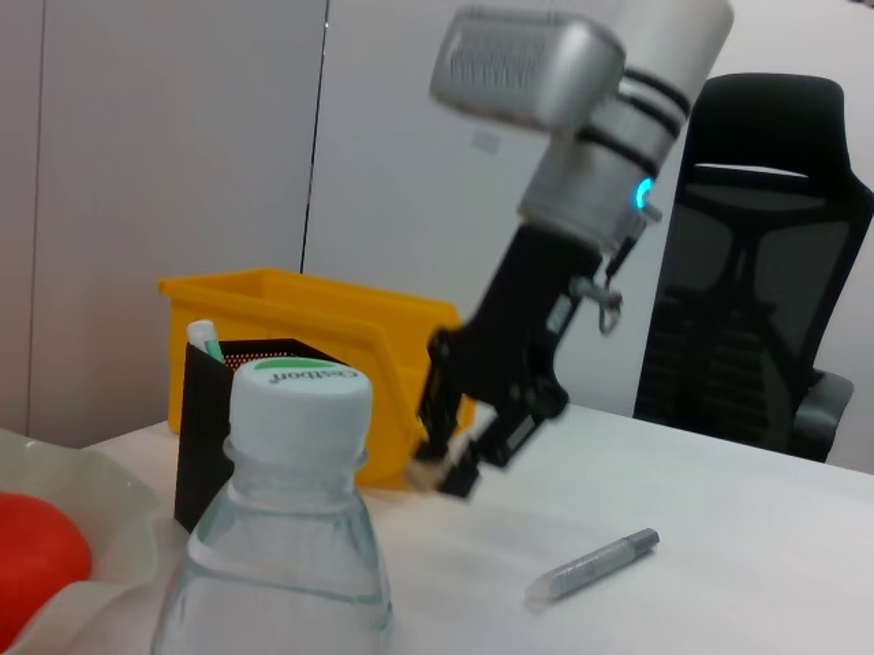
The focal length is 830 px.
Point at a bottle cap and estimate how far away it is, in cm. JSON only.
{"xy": [298, 410], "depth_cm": 17.6}
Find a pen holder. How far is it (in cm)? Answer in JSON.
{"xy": [205, 470], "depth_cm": 46.5}
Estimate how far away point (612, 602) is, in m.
0.469
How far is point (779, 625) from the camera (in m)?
0.467
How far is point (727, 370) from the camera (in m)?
1.681
